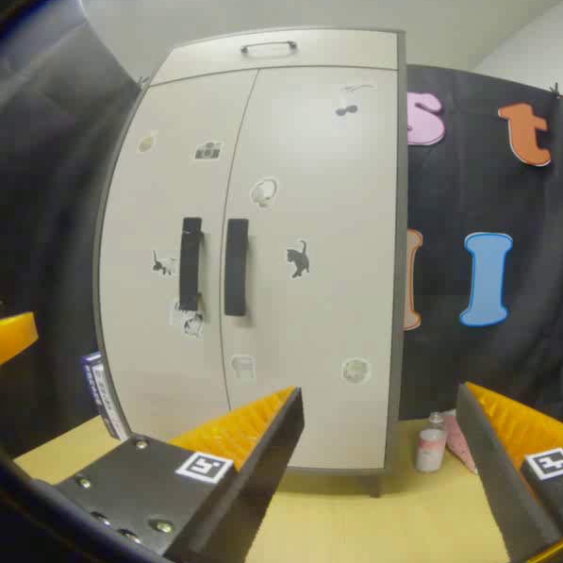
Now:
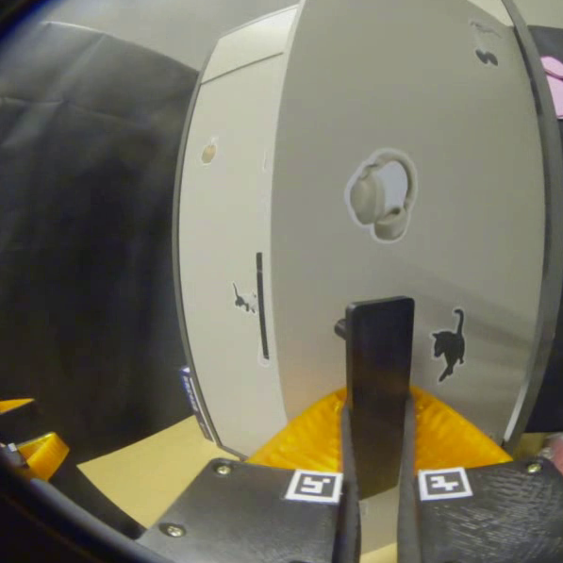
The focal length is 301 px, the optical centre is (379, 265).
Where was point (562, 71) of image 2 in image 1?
[436, 105]
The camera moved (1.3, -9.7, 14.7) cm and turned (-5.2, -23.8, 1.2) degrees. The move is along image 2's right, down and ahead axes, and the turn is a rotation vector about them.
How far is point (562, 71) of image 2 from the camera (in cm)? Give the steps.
Match in image 1: (436, 105)
Lens distortion: too large to triangulate
Estimated depth ≈ 43.3 cm
